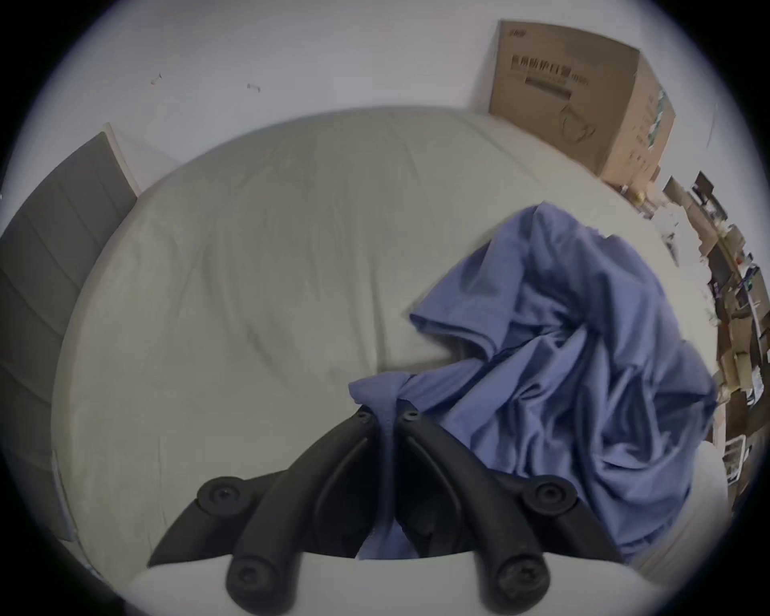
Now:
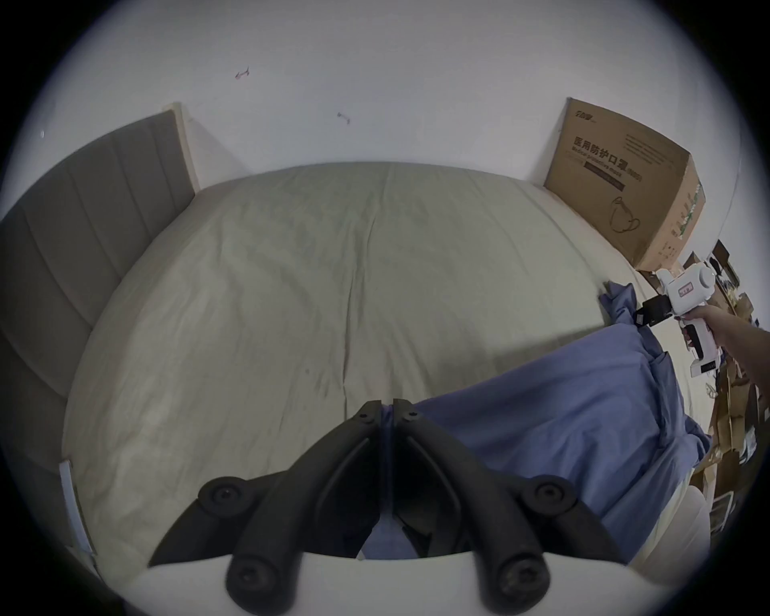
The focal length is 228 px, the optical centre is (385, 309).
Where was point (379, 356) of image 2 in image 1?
[214, 256]
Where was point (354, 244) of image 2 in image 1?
[237, 182]
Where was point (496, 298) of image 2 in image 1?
[355, 186]
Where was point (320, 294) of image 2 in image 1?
[195, 225]
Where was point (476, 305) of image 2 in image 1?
[326, 196]
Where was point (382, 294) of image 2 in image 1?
[238, 210]
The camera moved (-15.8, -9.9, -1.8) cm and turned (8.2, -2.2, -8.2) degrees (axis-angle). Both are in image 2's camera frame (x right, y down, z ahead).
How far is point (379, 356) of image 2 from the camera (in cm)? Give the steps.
Same point in image 1: (214, 256)
Lens distortion: too large to triangulate
Estimated depth: about 22.4 cm
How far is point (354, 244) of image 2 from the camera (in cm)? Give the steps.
Same point in image 1: (237, 182)
Lens distortion: too large to triangulate
Estimated depth: about 34.9 cm
